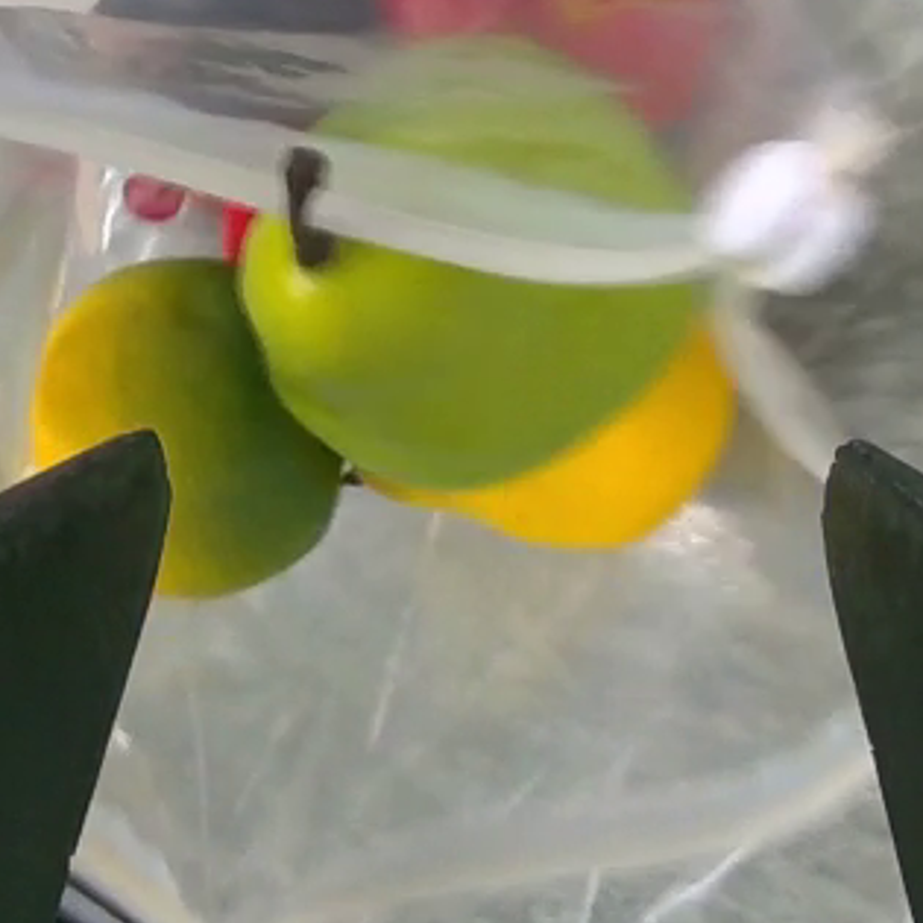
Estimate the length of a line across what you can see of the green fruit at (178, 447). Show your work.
True size ≈ 6.6 cm
Edge pixels: (89, 291), (255, 581)
Size in the image = √((255 - 89)² + (581 - 291)²) = 334 px
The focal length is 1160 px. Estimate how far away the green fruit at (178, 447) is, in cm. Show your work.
Distance from the camera = focal length × true size / size in the image = 1160 × 6.6 / 334 = 22.9 cm
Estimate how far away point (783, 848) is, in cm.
30.5
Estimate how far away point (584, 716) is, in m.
0.327
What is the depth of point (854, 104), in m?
0.287
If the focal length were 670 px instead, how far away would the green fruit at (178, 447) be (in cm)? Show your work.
Distance from the camera = focal length × true size / size in the image = 670 × 6.6 / 334 = 13.2 cm
